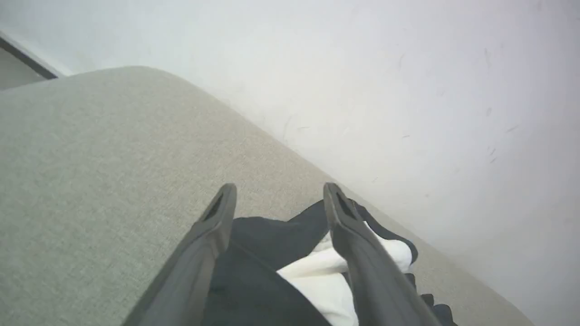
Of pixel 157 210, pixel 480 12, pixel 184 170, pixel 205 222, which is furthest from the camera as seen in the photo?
pixel 480 12

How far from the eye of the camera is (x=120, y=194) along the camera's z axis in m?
0.200

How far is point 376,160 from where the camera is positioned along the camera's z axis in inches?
21.28

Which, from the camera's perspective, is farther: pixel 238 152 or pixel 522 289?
pixel 522 289

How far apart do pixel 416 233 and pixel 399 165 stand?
0.226 m

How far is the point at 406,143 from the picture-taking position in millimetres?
500

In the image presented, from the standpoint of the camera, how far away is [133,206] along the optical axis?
0.198m

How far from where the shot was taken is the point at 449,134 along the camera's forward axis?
0.465m

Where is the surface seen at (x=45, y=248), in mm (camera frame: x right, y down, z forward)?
(-171, 64, 149)

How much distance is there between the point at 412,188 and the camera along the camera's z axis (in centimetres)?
54.8

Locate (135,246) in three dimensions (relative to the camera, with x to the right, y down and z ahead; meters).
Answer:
(-0.122, 0.071, 0.176)

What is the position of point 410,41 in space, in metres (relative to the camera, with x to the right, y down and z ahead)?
(0.229, -0.219, 0.407)

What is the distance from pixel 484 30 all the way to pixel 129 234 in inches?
22.98

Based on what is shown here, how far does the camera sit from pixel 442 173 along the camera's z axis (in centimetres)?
50.8

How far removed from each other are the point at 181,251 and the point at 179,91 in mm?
381

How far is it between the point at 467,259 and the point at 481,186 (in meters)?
0.252

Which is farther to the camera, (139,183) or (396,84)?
(396,84)

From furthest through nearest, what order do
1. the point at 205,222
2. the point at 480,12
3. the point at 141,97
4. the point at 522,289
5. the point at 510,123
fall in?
the point at 522,289 > the point at 510,123 > the point at 480,12 > the point at 141,97 > the point at 205,222

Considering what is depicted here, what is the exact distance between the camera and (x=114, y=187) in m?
0.202

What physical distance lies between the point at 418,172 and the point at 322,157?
0.229 meters

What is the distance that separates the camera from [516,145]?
0.435 metres

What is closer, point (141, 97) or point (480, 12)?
point (141, 97)

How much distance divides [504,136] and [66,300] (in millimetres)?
672
